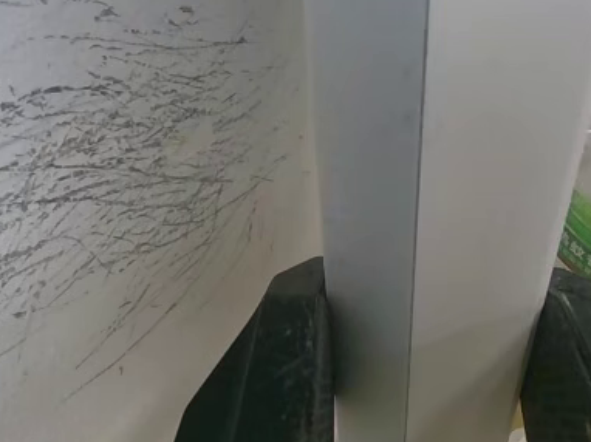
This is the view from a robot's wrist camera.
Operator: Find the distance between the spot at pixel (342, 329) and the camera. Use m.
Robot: 0.079 meters
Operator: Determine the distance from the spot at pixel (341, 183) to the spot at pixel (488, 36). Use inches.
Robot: 0.9 inches
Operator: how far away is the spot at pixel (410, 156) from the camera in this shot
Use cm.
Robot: 6.4 centimeters
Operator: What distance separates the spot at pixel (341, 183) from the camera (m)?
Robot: 0.068 meters
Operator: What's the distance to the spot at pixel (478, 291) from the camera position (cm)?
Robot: 7.0 centimeters
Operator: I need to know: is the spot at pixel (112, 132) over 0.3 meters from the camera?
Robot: no
